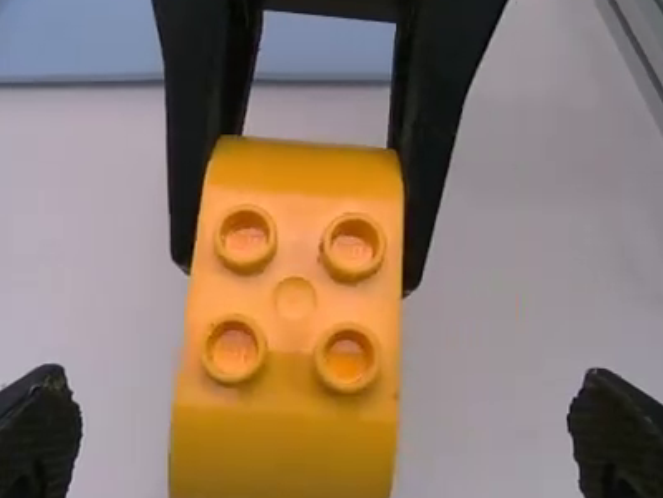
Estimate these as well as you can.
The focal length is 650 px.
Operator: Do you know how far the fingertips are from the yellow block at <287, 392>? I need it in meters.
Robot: 0.008 meters
